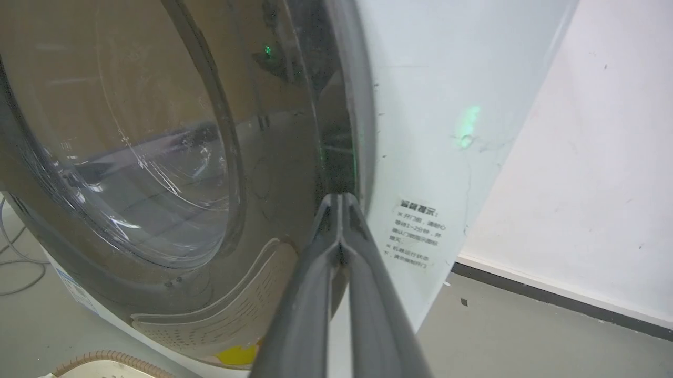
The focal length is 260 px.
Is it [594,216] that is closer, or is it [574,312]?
[594,216]

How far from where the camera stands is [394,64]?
0.398 ft

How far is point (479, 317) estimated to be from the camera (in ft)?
2.171

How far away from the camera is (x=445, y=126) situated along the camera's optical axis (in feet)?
0.416

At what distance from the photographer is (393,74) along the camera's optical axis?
4.86 inches

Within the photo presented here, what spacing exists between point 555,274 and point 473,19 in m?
0.865

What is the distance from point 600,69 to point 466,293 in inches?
23.78

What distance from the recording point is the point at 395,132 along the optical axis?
135 mm

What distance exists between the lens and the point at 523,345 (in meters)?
0.609

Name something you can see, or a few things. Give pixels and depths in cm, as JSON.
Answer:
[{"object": "white wall", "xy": [578, 184], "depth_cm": 57.3}]

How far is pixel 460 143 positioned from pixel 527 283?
0.819 meters

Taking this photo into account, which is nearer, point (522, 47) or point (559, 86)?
point (522, 47)

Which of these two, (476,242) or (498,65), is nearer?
(498,65)

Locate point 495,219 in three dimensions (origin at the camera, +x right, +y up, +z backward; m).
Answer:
(0.420, -0.082, -0.665)

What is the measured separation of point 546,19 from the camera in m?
0.098

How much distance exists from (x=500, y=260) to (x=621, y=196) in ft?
1.011

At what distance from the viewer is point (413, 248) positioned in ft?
0.534

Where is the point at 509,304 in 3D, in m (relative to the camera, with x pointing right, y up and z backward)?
(0.492, -0.329, -0.711)
